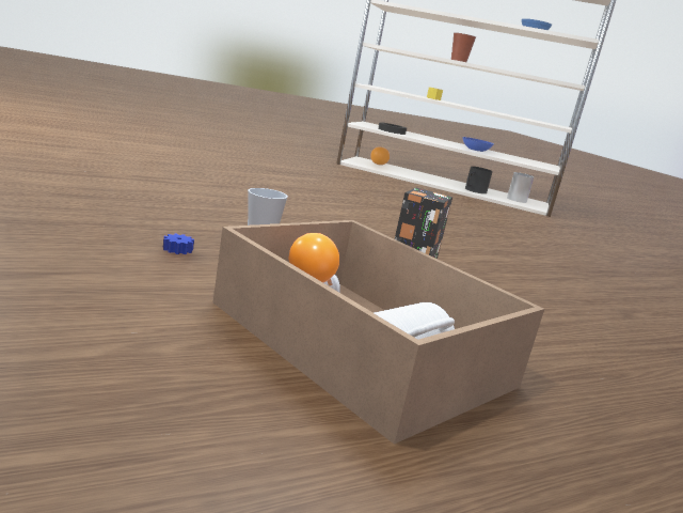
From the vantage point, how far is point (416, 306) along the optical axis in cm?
77.5

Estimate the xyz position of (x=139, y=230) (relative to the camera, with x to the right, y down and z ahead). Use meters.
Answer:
(-0.385, -0.050, 1.131)

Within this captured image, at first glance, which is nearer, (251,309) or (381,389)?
(381,389)

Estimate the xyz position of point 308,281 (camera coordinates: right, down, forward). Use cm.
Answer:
(-3.9, 3.1, 71.6)

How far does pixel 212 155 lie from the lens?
1972 millimetres

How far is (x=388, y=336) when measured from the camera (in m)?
0.624

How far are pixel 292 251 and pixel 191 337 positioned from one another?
19.1 cm

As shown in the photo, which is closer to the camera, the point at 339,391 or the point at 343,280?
the point at 339,391

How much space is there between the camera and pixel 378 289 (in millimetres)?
979

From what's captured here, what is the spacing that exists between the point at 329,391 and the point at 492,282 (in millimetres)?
633

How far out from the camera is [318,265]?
2.785ft

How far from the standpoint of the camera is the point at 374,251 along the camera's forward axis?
980 mm

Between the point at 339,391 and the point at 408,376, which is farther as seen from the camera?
the point at 339,391

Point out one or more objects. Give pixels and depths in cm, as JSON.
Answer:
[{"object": "gear", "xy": [178, 244], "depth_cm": 104.2}, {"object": "cup", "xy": [265, 206], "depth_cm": 115.5}]

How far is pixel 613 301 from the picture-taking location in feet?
4.137

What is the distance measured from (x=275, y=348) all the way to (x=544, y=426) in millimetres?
354

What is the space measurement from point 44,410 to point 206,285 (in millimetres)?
381

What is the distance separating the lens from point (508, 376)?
0.769m
